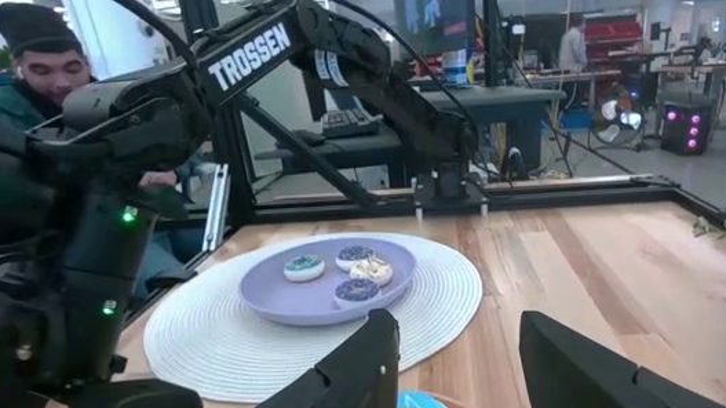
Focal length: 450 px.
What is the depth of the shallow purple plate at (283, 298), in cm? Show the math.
True size ≈ 18.6 cm
Edges: (242, 296), (414, 268)
Size in pixels = √((414 - 242)² + (296 - 268)²) = 174 px
Depth = focal length · true size / size in pixels = 450 · 18.6 / 174 = 48.1 cm
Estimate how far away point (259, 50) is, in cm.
36.5
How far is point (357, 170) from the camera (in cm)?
110.5
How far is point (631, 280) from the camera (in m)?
0.490
